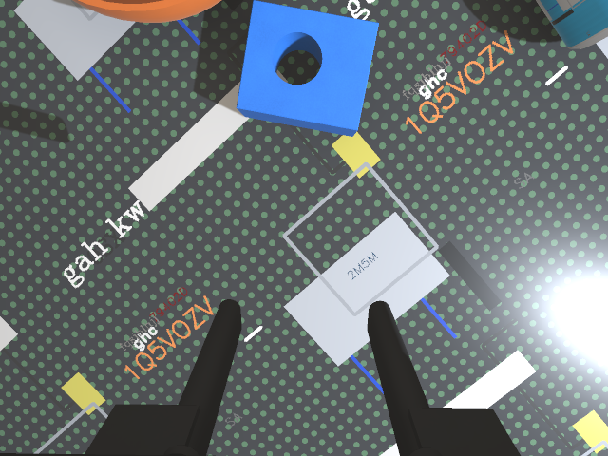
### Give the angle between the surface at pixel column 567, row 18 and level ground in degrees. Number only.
87

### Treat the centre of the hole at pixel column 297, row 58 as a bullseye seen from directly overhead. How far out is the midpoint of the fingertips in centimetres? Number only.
11.7

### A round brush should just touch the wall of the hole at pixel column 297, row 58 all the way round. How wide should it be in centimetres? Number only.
3.0

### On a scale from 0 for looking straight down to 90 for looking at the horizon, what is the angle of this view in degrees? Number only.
7

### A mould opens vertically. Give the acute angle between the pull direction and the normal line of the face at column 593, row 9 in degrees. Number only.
72

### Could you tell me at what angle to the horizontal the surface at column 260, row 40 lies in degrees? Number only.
0

